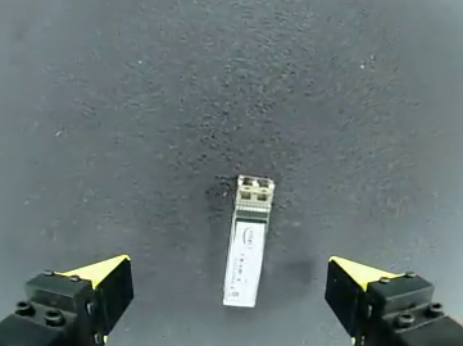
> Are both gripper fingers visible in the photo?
Yes, both gripper fingers can be seen, one on each side near the bottom.
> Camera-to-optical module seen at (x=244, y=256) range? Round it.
10 cm
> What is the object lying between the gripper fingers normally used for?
It is an optical transceiver module, normally plugged into network equipment to send and receive data over fiber cables.
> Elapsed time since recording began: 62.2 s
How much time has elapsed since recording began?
62.2 s
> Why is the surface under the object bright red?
The surface is not bright red; it is dark grey.
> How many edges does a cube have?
A cube has twelve edges.
